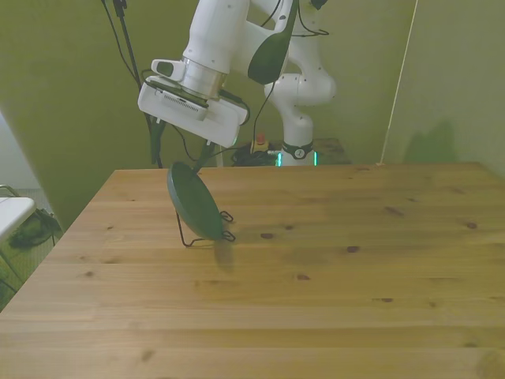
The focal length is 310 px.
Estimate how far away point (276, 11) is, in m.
0.680
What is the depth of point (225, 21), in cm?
49.6
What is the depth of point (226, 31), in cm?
50.4
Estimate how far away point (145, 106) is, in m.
0.588
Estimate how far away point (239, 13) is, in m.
0.502
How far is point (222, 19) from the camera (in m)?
0.494
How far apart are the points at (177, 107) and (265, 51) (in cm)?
19.4
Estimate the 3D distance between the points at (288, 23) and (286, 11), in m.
0.034
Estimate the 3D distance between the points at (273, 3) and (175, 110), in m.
0.338
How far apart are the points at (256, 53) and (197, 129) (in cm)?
18.0
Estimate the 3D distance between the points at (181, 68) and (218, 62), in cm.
6.5
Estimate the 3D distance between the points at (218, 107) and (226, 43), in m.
0.108
